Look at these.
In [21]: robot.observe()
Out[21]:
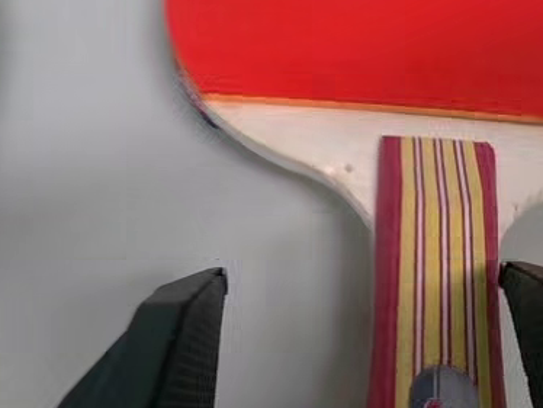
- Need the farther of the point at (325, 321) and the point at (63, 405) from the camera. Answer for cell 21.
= point at (325, 321)
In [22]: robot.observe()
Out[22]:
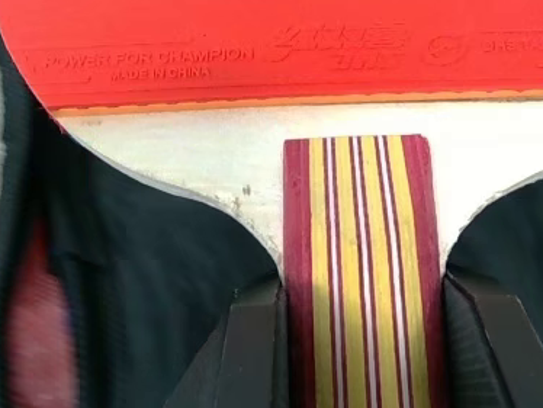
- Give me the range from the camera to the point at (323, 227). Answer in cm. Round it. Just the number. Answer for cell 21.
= 14
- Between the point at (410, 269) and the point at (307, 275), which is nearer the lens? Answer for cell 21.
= point at (410, 269)
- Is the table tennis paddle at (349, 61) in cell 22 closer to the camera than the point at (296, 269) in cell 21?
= Yes
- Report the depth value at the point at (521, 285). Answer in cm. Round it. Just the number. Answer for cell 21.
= 9
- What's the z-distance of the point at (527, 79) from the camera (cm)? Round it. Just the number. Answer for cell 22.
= 10
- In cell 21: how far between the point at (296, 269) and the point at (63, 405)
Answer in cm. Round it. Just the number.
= 7
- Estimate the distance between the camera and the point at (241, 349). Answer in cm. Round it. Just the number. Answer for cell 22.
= 7
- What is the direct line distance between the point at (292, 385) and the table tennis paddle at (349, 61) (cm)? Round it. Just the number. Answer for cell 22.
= 6
